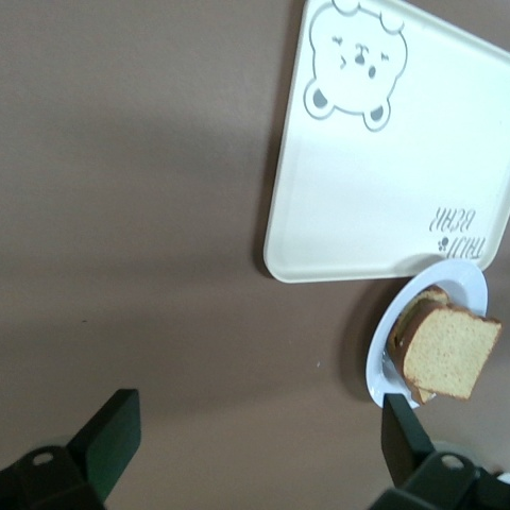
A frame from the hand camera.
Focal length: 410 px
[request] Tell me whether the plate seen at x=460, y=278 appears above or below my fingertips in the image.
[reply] Above.
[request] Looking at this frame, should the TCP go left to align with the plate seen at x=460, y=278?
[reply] No.
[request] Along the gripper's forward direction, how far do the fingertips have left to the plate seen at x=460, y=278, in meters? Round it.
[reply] About 0.37 m.
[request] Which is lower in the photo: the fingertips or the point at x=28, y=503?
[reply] The point at x=28, y=503.
